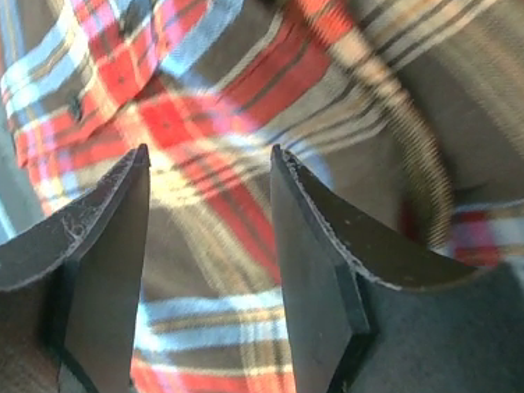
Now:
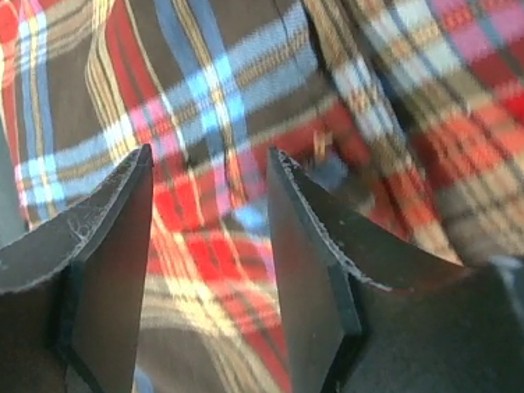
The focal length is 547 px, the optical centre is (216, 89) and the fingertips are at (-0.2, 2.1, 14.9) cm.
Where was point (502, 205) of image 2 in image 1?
out of view
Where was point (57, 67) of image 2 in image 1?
out of view
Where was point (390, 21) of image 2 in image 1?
out of view
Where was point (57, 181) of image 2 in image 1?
[31, 83]
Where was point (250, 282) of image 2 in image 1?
[204, 140]
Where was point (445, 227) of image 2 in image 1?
[362, 32]
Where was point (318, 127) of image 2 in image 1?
out of view
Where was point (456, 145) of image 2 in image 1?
out of view
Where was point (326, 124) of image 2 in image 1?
out of view
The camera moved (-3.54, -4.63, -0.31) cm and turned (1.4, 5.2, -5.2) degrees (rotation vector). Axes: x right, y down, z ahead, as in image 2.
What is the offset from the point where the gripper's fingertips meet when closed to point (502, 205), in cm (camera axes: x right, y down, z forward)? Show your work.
Same point in image 1: out of view, so can't triangulate
Estimated depth ≈ 13.5 cm
Right of the camera = (x - centre x) × depth / focal length = (502 - 216) × 13.5 / 547 = 7.1 cm
Down from the camera = (y - centre y) × depth / focal length = (205 - 89) × 13.5 / 547 = 2.9 cm
From the fingertips = (right, down, depth) - fingertips = (7.1, 2.9, 13.5) - (-0.2, 2.1, 14.9) = (7.3, 0.8, -1.4) cm
Between the fingers? no
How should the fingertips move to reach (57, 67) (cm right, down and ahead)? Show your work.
Same point in image 1: out of view, so can't triangulate
Estimated depth ≈ 23.6 cm
Right of the camera = (x - centre x) × depth / focal length = (57 - 216) × 23.6 / 547 = -6.9 cm
Down from the camera = (y - centre y) × depth / focal length = (67 - 89) × 23.6 / 547 = -0.9 cm
From the fingertips = (right, down, depth) - fingertips = (-6.9, -0.9, 23.6) - (-0.2, 2.1, 14.9) = (-6.7, -3.0, 8.7) cm
Between the fingers? no
